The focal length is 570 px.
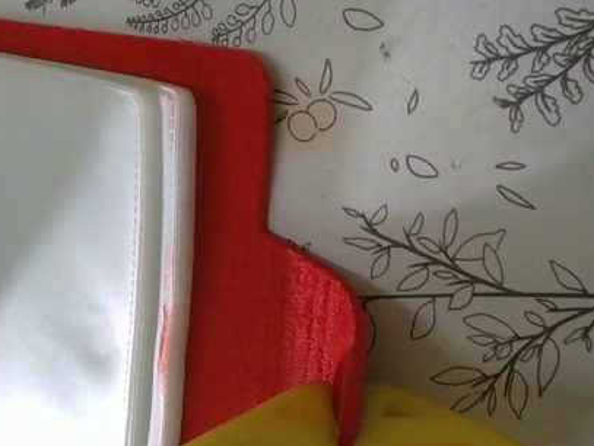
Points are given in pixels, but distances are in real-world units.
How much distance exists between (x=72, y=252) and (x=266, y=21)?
5.6 centimetres

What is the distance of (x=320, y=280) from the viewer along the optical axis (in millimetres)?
92

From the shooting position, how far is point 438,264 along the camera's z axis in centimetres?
8.5

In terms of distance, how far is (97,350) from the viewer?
11.0cm

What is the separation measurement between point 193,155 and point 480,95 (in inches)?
1.84

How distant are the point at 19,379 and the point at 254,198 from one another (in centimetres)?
7.0

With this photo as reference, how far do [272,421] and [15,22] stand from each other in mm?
91

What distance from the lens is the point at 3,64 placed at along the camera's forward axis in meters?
0.110

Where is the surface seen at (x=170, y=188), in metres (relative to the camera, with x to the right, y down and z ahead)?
(-0.021, -0.006, 0.096)

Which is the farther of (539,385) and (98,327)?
(98,327)

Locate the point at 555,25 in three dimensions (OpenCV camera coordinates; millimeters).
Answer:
(34, -26, 72)

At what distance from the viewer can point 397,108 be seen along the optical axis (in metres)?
0.083

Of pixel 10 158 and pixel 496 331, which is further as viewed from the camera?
pixel 10 158

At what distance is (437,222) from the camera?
84 mm

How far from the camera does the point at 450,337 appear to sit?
8.7 centimetres

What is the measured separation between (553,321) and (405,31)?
0.154ft

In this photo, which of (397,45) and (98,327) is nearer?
(397,45)

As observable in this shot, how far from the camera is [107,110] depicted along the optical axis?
0.097 m

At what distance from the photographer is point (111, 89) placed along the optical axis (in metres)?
0.096

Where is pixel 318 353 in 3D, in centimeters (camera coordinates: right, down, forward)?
(0.4, 2.1, 9.3)
